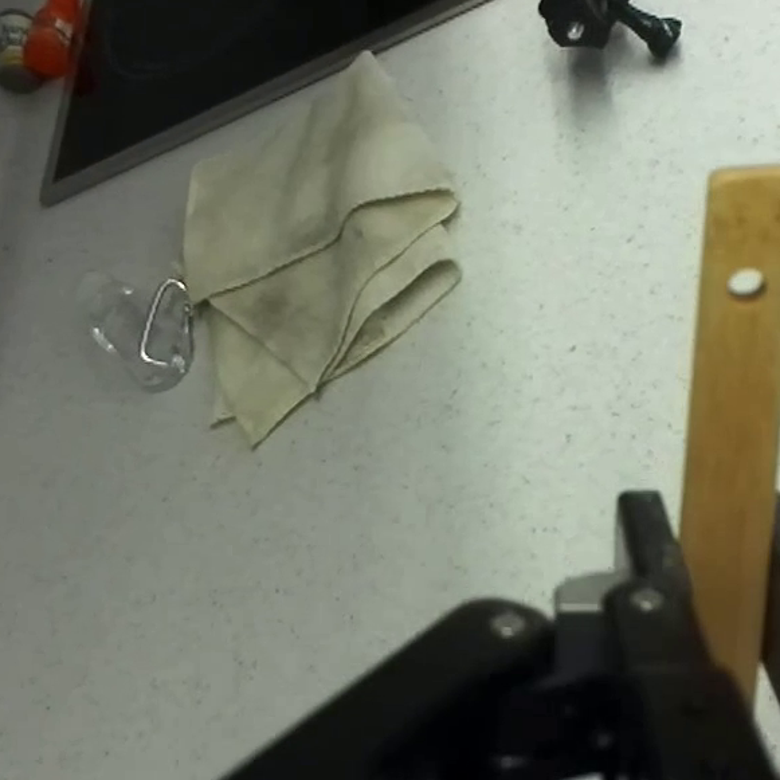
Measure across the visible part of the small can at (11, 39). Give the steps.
Actual span: about 6.4 cm
Endpoints: (7, 9), (20, 93)
Apparent span = sqrt((20 - 7)^2 + (93 - 9)^2) = 85 px
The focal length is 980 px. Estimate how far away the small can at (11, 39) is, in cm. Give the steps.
Depth = focal length * actual span / apparent span = 980 * 6.4 / 85 = 73.8 cm
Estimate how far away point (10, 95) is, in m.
0.706
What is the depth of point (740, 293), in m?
0.133
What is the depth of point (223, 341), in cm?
48.9
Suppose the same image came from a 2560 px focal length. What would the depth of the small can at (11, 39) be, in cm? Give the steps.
Depth = focal length * actual span / apparent span = 2560 * 6.4 / 85 = 192.8 cm
